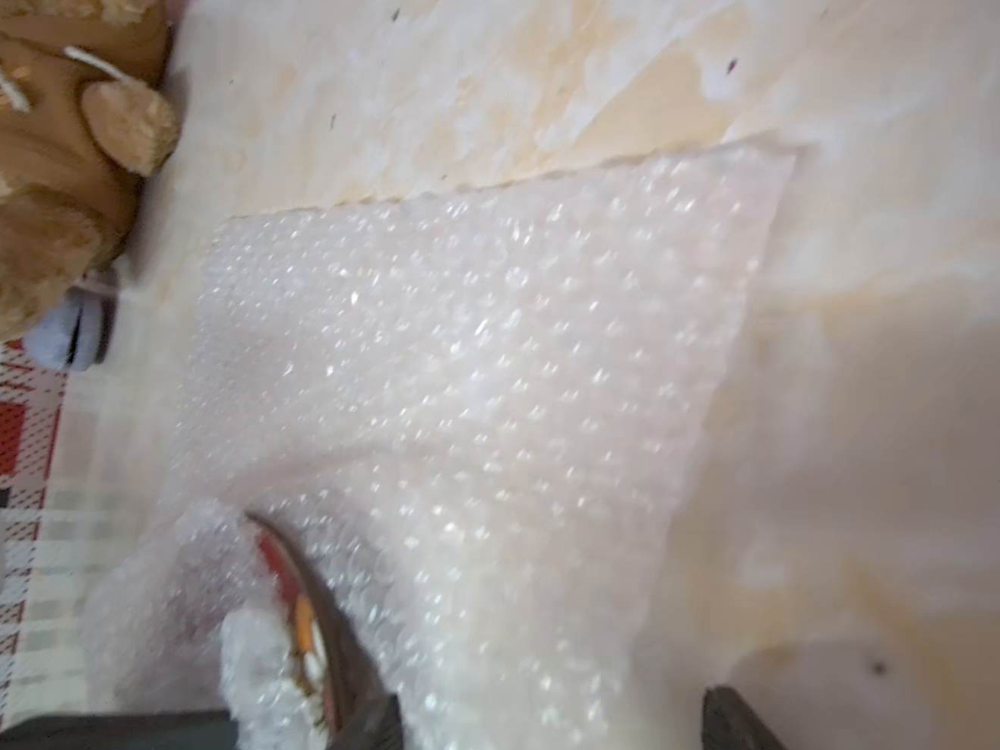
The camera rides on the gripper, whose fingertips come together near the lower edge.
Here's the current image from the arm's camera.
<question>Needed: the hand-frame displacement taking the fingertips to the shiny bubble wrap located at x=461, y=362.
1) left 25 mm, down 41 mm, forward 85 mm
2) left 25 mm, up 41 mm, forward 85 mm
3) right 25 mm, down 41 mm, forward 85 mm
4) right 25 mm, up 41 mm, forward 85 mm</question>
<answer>2)</answer>
